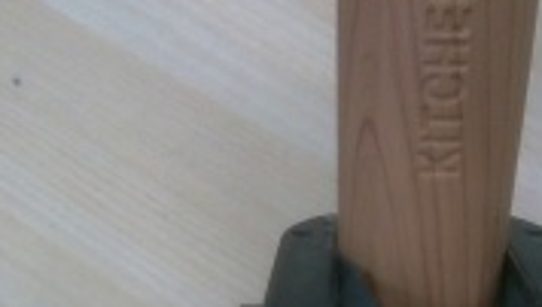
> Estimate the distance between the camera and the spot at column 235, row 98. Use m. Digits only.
0.189
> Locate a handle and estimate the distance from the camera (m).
column 439, row 89, 0.077 m
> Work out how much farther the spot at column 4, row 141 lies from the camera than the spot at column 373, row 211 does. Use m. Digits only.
0.116
